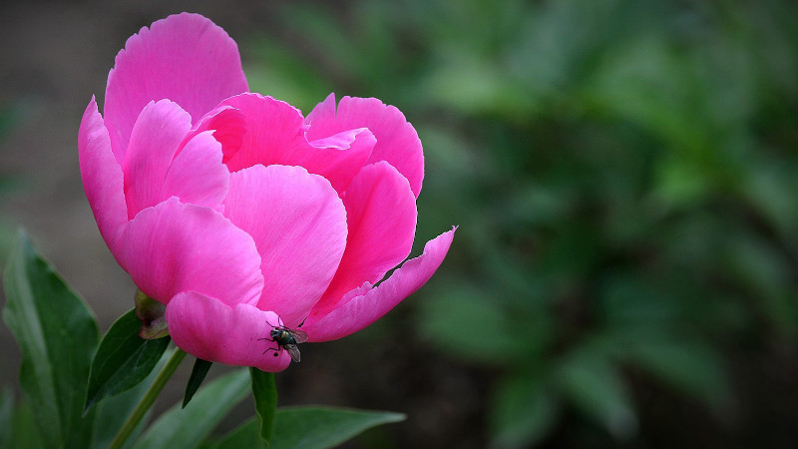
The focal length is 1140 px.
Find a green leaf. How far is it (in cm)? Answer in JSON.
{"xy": [122, 359], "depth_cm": 26.6}
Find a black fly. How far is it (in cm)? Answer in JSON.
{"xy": [286, 340], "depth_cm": 25.1}
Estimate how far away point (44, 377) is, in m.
0.314
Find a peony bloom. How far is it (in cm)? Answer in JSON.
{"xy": [248, 199], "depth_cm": 25.5}
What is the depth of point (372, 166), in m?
0.268
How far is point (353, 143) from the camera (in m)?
0.269
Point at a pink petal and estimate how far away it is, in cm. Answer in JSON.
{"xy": [290, 233], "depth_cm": 25.5}
